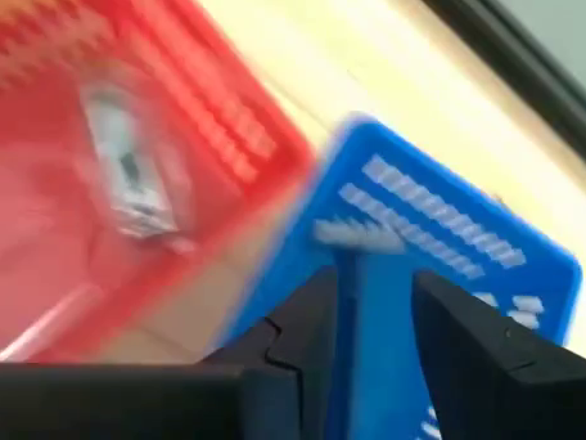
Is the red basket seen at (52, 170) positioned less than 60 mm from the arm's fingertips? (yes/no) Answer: no
